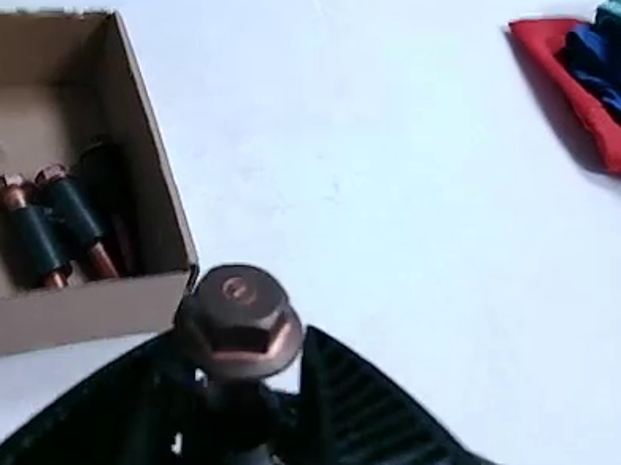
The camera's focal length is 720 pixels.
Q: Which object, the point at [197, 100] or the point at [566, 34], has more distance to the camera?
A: point at [566, 34]
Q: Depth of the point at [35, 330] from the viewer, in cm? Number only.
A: 27.1
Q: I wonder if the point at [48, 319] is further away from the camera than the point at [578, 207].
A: No
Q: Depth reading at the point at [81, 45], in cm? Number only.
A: 35.2
